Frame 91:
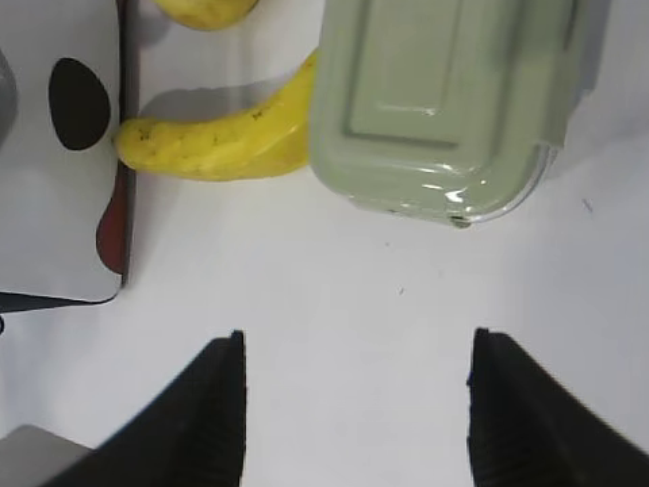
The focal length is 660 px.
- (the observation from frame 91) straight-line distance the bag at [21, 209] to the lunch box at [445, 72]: 248mm
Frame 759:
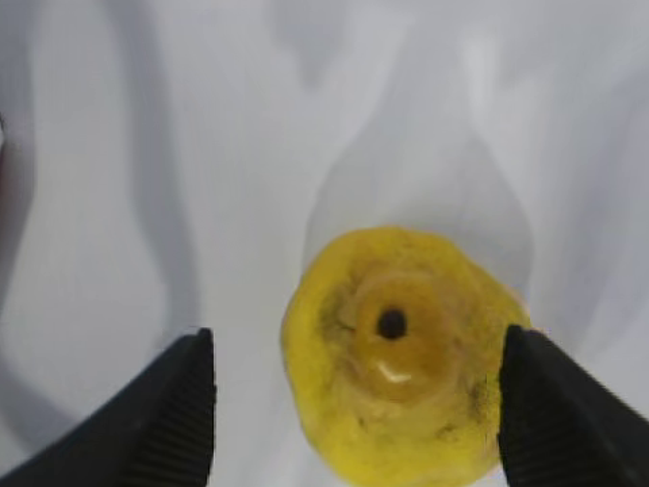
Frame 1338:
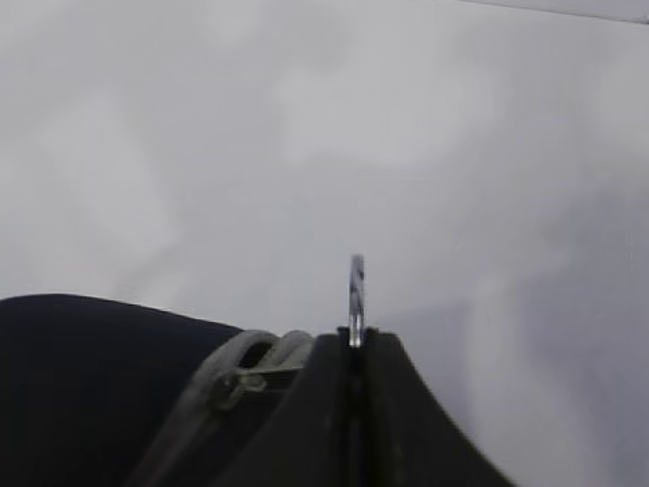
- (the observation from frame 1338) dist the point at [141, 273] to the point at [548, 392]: 245mm
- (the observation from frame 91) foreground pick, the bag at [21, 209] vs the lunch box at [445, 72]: The lunch box
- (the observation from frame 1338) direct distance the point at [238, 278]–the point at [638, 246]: 222mm
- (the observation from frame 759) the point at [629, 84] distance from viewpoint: 208mm
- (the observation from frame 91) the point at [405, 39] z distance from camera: 245mm
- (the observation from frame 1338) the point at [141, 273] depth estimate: 412mm
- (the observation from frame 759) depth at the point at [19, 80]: 236mm
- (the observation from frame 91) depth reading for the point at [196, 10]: 344mm
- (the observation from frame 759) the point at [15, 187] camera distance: 237mm
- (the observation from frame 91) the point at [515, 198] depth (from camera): 228mm
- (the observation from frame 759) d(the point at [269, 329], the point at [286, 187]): 48mm
